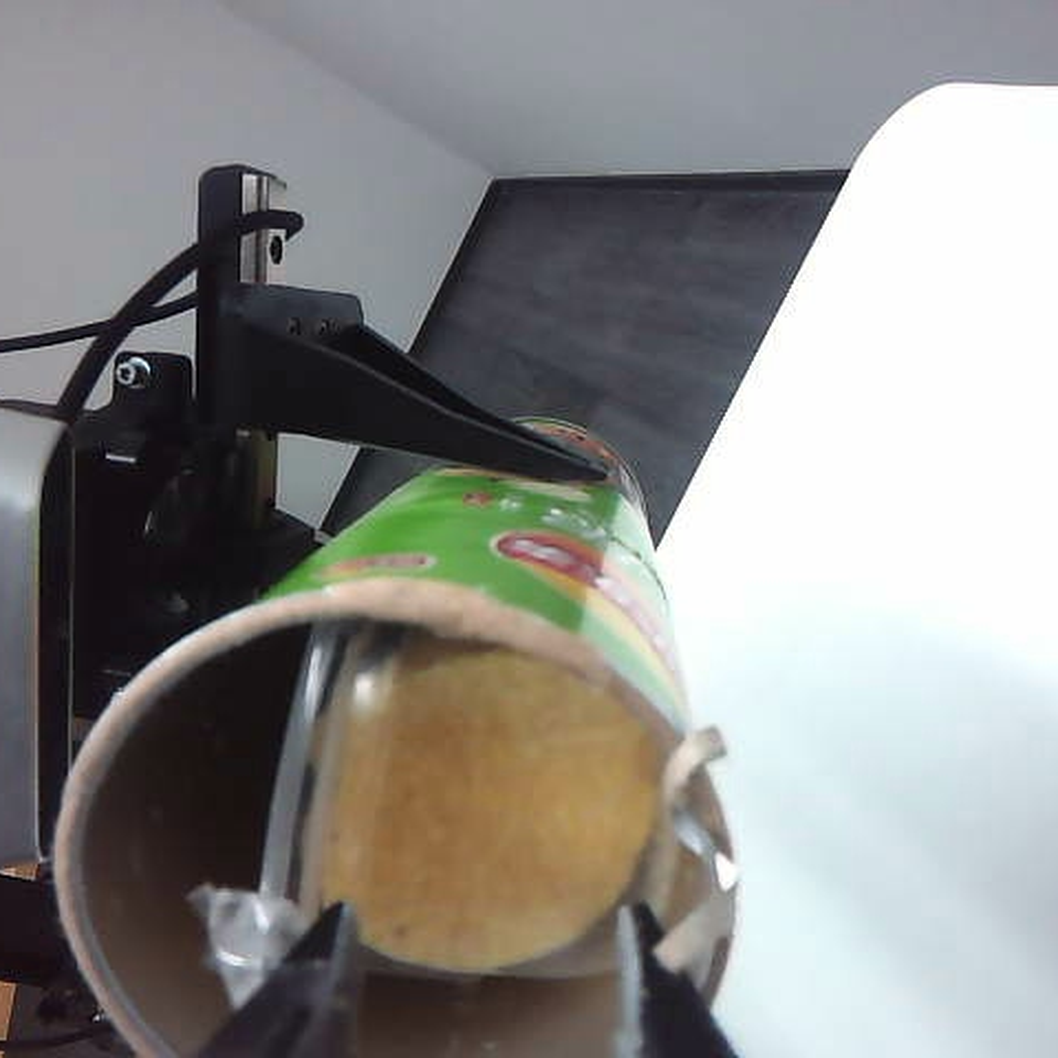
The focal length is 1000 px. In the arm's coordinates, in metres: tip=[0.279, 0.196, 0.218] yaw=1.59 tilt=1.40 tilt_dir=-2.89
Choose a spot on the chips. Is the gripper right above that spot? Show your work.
Chips: pixel (492, 818)
Where the gripper would land: right of the picture
Offset right in the picture ≈ -0.023 m
Offset up in the picture ≈ 0.022 m
Picture right, in the arm's axes = (cos(yaw), sin(yaw)) = (cos(1.59), sin(1.59)) = (-0.019, 1.000)
Picture up, in the arm's axes = (-sin(yaw), cos(yaw)) = (-1.000, -0.019)
Move = offset right × picture right + offset up × picture up = -0.023 × (-0.019, 1.000) + 0.022 × (-1.000, -0.019) = (-0.022, -0.023) m
Target = tip + move = (0.279, 0.196) + (-0.022, -0.023) = (0.257, 0.173) m
Distance to move = √((-0.022)² + (-0.023)²) = 0.032 m
Lined up (within 0.02 m)? 0.032 ≥ 0.02, so no
